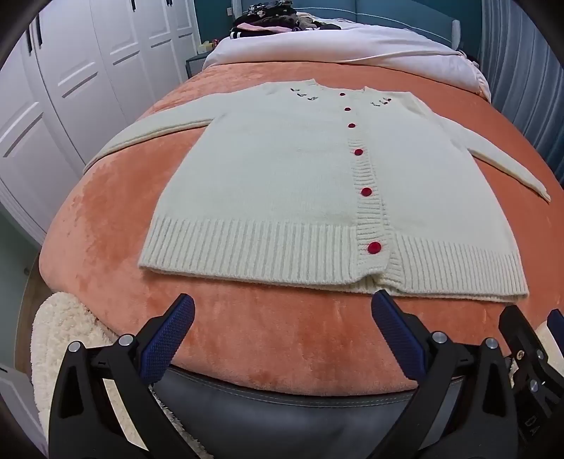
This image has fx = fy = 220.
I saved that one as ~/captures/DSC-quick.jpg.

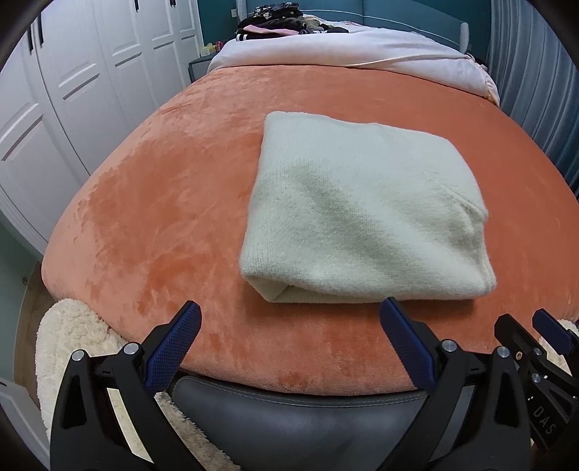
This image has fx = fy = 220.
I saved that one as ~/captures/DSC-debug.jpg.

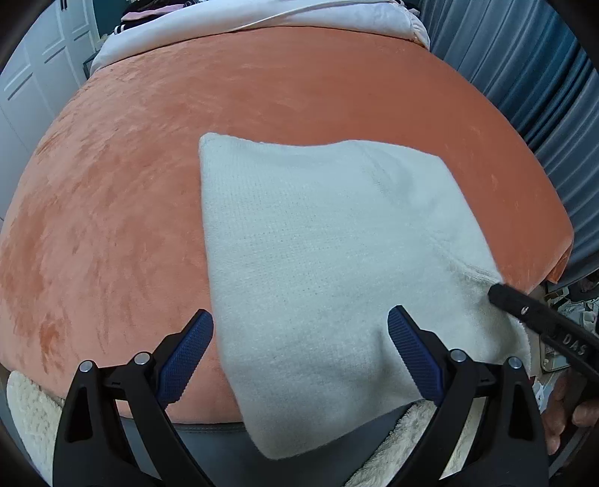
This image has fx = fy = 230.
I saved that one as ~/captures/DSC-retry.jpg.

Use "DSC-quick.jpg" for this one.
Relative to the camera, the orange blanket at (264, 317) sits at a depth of 0.173m.
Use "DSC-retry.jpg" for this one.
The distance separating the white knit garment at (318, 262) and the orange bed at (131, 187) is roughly 0.266m.
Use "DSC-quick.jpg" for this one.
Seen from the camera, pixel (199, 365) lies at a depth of 0.154m.
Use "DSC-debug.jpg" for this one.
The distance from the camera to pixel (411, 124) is 0.401m.
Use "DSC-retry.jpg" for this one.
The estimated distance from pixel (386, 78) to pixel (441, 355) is 0.650m.
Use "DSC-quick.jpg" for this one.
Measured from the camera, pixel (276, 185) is 0.253m away.
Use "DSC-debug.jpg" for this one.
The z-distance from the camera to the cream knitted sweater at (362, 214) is 0.160m.
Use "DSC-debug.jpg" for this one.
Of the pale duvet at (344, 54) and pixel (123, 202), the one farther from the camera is the pale duvet at (344, 54).
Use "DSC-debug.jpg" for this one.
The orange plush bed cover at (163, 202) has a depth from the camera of 0.265m.
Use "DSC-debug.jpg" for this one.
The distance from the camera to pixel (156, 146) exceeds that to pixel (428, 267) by 0.216m.
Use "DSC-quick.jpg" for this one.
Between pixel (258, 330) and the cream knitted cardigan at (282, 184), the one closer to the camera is pixel (258, 330).
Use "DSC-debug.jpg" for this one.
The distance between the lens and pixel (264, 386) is 0.161m.
